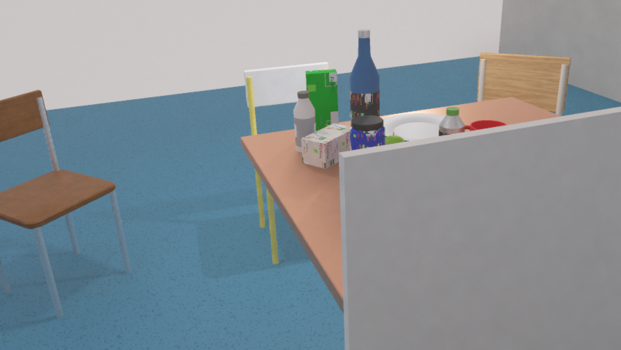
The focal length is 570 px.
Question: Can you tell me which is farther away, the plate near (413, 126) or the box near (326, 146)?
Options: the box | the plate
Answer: the plate

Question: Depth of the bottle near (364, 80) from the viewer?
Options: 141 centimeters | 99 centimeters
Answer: 141 centimeters

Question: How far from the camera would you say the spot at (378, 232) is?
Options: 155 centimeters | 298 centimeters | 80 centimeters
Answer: 80 centimeters

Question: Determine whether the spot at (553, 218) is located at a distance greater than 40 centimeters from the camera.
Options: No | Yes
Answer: Yes

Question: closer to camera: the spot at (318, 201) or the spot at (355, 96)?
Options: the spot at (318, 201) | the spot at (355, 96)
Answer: the spot at (318, 201)

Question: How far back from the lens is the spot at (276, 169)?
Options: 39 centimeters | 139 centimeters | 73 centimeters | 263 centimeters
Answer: 139 centimeters

